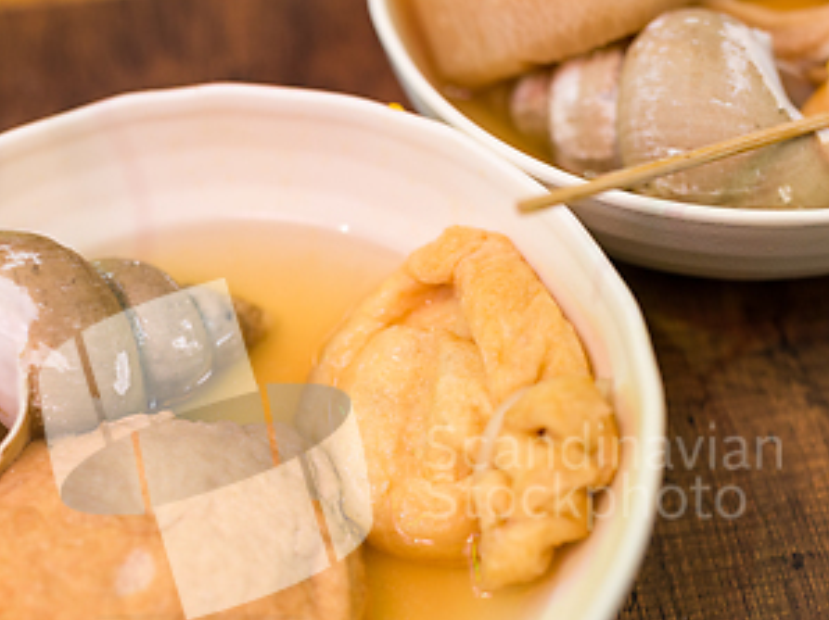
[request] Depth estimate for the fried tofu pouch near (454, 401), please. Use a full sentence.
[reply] The camera sees the fried tofu pouch near (454, 401) at a depth of 7.5 inches.
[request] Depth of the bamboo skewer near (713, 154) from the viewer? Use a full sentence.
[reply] The bamboo skewer near (713, 154) appears at a camera distance of 7.4 inches.
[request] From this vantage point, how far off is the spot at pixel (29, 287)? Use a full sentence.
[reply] The camera sees the spot at pixel (29, 287) at a depth of 7.3 inches.
